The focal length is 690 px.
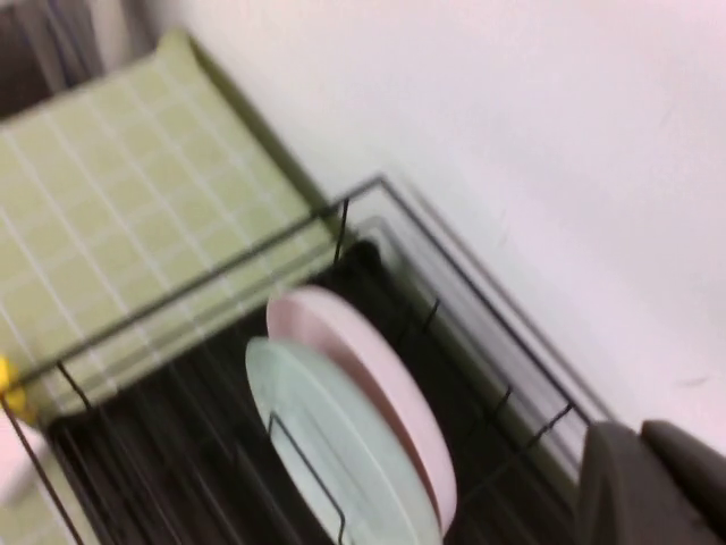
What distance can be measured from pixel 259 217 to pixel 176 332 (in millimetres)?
127

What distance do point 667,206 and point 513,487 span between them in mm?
279

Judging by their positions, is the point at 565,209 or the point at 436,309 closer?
the point at 565,209

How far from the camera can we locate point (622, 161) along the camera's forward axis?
0.36 meters

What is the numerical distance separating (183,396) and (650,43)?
40.1cm

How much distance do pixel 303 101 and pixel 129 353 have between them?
268 mm

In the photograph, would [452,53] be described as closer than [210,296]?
Yes

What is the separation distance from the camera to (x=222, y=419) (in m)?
0.53

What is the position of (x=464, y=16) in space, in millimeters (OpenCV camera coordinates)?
(61, -160, 410)

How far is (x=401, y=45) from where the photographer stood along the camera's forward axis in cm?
47.2

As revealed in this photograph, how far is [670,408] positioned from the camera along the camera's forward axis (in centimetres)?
43.1

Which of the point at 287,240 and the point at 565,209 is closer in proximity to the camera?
the point at 565,209

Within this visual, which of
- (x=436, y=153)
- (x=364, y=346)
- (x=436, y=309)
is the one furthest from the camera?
(x=436, y=309)

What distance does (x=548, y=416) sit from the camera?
545 mm

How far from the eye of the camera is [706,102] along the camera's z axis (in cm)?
30.2

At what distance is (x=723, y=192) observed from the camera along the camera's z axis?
32.2 cm

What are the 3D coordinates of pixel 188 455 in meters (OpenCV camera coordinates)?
(-0.129, 0.127, 0.520)

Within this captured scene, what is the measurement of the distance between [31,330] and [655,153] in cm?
47.2

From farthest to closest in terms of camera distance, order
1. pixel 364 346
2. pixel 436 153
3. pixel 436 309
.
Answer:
pixel 436 309
pixel 436 153
pixel 364 346

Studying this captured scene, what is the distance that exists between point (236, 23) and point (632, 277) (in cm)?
44.3

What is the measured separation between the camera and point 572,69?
36.1cm

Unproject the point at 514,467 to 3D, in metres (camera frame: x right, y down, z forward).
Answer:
(0.123, 0.144, 0.553)

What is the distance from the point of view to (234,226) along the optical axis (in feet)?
2.00
